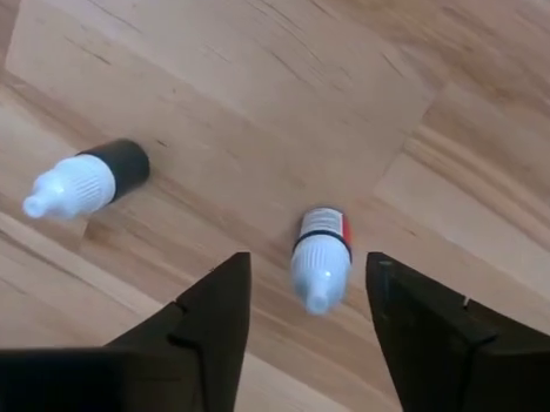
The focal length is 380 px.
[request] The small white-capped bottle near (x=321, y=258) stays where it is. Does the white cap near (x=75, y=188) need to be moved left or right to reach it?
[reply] right
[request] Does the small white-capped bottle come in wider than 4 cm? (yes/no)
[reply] No
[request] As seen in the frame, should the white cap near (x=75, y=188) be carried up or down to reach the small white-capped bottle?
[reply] down
